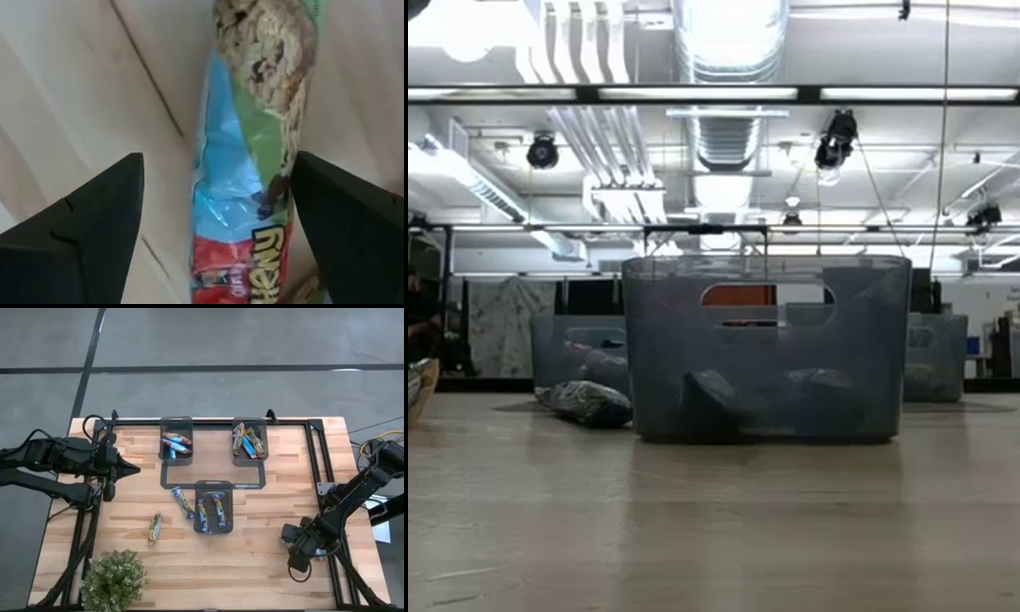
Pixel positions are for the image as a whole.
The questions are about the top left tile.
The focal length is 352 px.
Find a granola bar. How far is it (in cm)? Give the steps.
Pixel: (250, 123)
Edges: (205, 101), (301, 117)
Apparent span = sqrt((301 - 205)**2 + (117 - 101)**2) = 97 px
Real span ~ 2.3 cm
Depth = focal length * real span / apparent span = 352 * 2.3 / 97 = 8.3 cm
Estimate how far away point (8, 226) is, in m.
0.142
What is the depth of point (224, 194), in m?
0.087
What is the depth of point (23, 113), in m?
0.121
